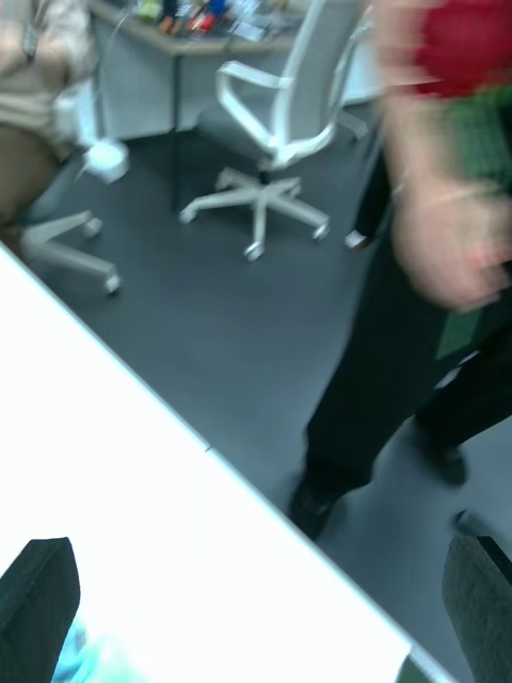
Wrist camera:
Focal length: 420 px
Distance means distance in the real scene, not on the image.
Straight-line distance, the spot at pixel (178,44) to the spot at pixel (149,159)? approx 0.88 metres
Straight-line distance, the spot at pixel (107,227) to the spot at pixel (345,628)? approx 1.89 metres
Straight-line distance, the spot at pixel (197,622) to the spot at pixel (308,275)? approx 1.66 metres
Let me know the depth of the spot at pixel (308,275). 1.87 metres from the camera.
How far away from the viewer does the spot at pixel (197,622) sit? Looks like 0.32 metres.
